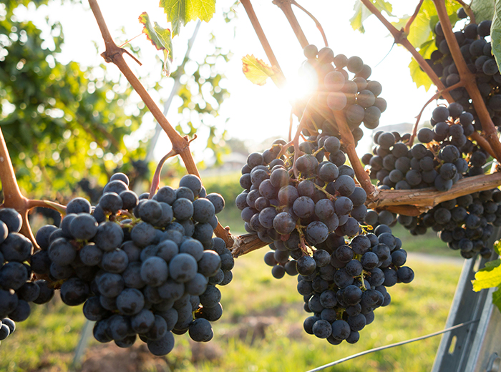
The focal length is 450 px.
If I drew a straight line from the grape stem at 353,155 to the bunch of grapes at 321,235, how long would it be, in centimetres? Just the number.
7.3
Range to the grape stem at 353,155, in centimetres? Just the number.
30.9
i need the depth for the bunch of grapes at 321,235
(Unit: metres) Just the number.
0.265
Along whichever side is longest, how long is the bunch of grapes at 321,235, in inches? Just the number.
5.1
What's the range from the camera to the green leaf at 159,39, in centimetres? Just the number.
29.8
